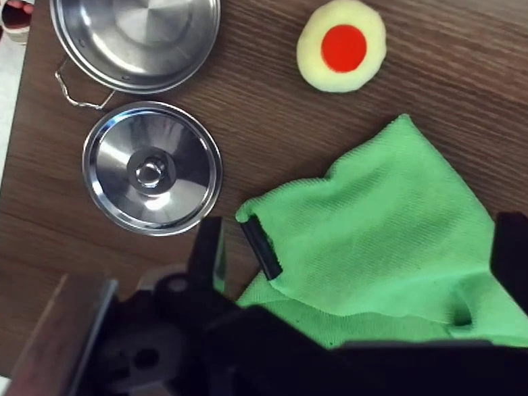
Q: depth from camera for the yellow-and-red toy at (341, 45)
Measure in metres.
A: 0.282 metres
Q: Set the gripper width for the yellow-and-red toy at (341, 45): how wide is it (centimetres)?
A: 5.0 centimetres
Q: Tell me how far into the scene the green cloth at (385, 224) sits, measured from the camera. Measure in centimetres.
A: 33.2 centimetres
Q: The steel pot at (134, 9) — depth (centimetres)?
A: 31.0 centimetres
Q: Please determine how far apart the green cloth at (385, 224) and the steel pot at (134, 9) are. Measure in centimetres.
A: 21.2 centimetres
